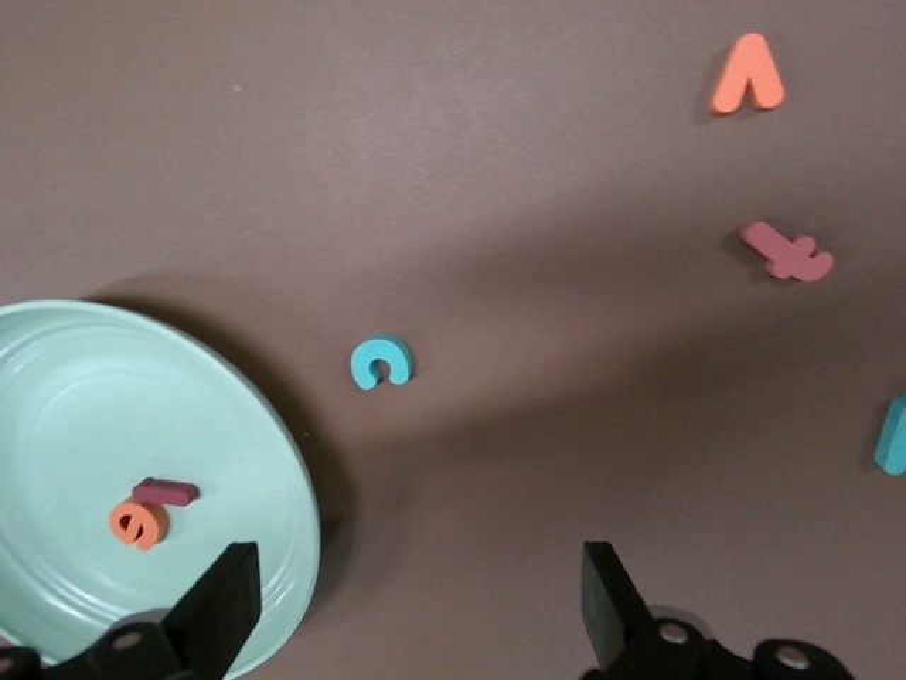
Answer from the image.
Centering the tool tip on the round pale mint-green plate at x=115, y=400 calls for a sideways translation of 15 cm left.
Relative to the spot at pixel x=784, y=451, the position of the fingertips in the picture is lower.
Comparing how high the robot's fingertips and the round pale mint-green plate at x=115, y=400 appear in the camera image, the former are lower.
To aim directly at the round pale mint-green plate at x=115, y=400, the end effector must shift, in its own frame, up.
